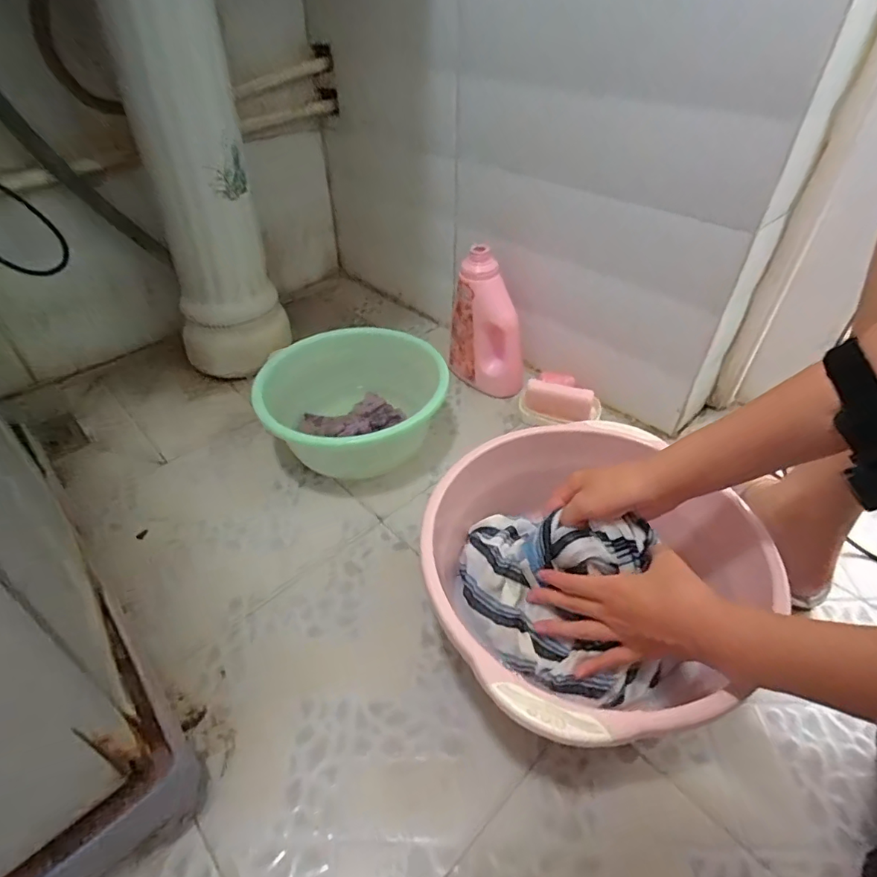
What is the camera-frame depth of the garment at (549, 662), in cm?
47.4
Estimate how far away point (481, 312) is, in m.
0.755
